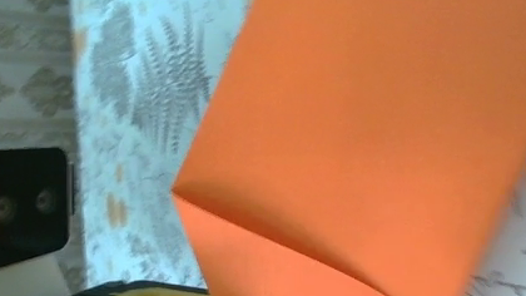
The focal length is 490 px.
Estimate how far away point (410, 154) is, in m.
0.128
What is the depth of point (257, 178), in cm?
15.1
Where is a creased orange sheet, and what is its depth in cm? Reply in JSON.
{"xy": [407, 54], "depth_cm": 12.8}
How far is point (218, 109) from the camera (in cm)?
15.7
